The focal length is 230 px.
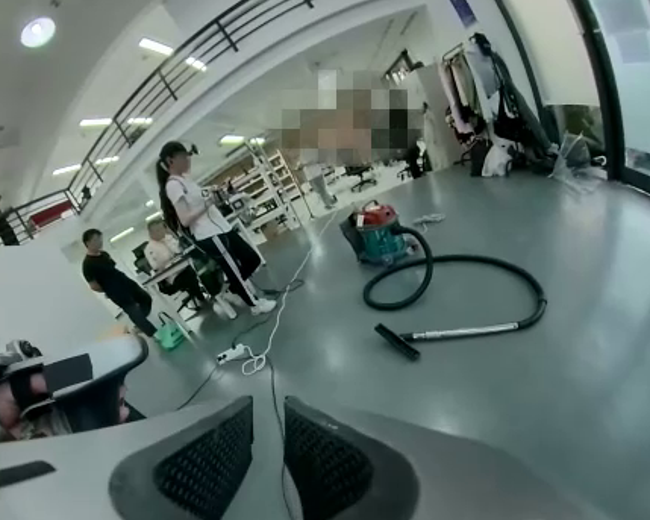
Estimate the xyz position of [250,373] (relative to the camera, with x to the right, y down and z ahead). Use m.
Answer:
(-0.445, 0.716, 1.269)

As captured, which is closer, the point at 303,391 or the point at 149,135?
the point at 303,391

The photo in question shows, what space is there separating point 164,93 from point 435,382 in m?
4.99

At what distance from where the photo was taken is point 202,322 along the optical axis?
218.4 cm

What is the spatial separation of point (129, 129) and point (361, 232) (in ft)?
15.20

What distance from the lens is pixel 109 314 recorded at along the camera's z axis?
2536 mm

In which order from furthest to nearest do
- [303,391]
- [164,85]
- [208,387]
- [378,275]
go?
[164,85]
[378,275]
[208,387]
[303,391]

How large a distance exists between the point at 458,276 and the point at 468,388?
2.433 ft

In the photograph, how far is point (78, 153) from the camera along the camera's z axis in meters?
3.71

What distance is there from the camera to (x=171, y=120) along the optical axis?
286.2cm

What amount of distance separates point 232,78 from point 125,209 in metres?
4.13

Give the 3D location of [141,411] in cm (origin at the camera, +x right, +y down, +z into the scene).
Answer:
(-137.7, 118.2, 117.0)

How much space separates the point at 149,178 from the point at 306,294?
392.6cm

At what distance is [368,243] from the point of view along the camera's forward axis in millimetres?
1779

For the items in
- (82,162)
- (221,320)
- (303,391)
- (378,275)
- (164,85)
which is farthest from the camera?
(82,162)

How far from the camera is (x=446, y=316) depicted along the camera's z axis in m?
1.16

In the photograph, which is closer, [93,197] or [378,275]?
[378,275]

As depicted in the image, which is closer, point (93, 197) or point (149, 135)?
point (149, 135)

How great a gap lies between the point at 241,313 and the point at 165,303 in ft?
2.82

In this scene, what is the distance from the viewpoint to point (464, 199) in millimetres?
2289

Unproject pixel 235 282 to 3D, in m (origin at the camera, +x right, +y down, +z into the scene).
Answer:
(-0.676, 0.169, 1.640)

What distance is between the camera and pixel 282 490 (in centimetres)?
60.9

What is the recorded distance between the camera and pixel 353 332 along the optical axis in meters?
1.31
